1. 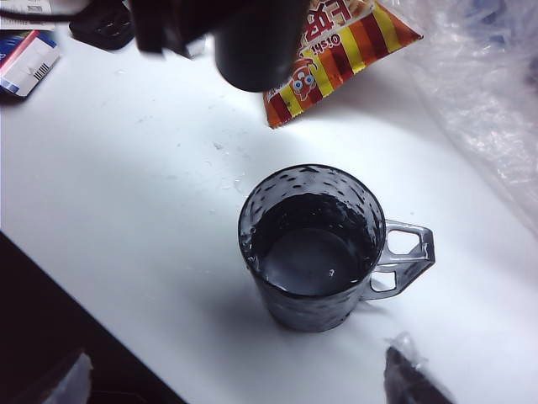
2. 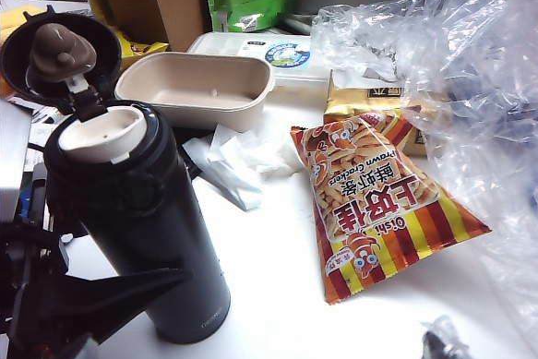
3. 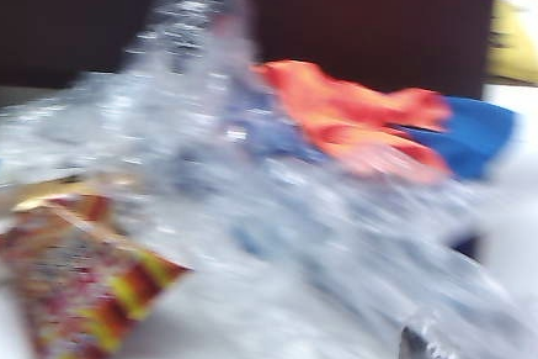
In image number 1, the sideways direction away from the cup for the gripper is left.
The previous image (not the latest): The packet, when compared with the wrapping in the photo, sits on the left.
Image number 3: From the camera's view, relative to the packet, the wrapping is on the right.
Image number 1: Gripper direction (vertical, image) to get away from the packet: down.
